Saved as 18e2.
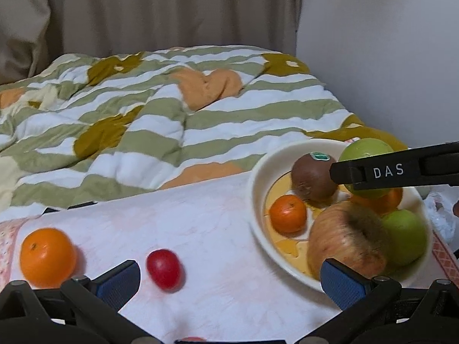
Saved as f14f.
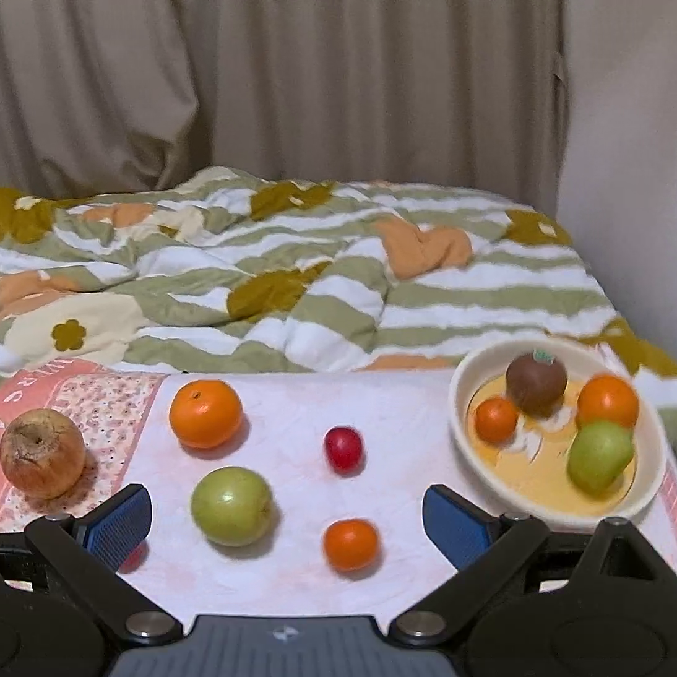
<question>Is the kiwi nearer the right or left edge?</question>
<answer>right</answer>
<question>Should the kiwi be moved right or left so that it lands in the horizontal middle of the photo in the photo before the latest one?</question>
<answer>left</answer>
